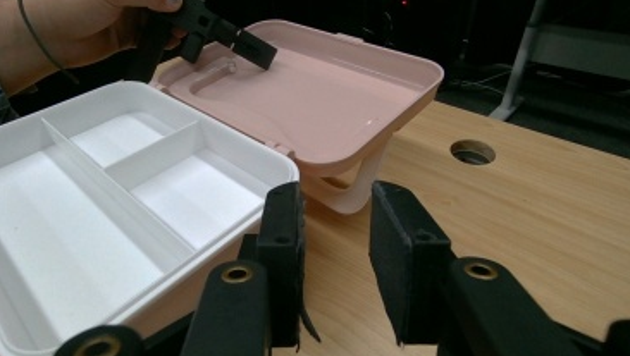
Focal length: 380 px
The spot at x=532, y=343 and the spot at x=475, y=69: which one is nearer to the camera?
Going with the spot at x=532, y=343.
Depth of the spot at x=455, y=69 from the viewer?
Looks like 6.8 feet.
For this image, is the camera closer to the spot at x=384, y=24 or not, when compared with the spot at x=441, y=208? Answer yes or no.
no
